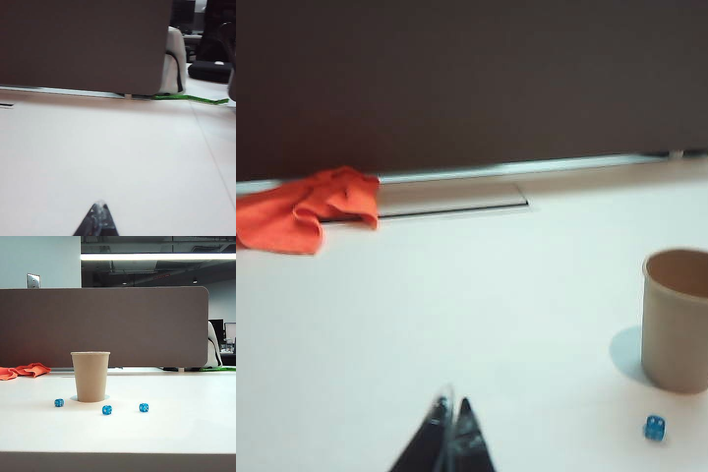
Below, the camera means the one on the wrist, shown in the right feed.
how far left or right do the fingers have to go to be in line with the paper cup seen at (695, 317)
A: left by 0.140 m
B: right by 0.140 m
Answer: B
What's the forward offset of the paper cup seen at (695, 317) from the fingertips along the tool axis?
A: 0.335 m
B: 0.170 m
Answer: B
